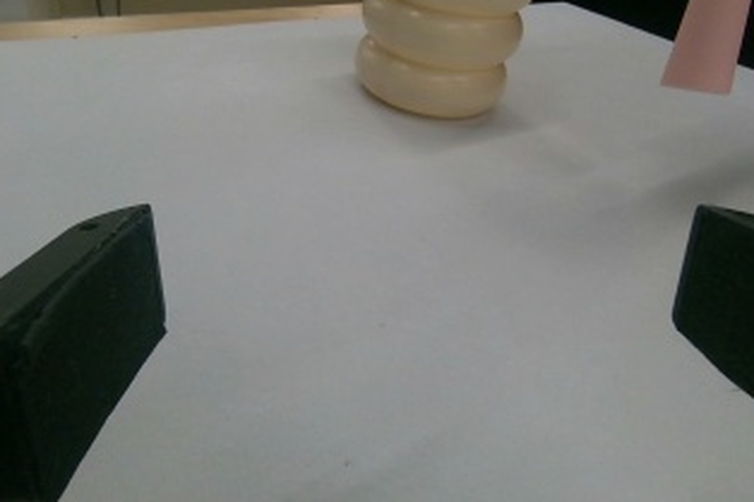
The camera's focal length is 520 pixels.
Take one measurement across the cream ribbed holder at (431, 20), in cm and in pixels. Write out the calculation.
Physical span ≈ 9.5 cm
Opposite edges: (364, 11), (519, 33)
Apparent span = √((519 − 364)² + (33 − 11)²) = 157 px
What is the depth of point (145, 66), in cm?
34.0
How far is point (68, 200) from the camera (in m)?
0.219
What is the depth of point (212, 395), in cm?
15.6
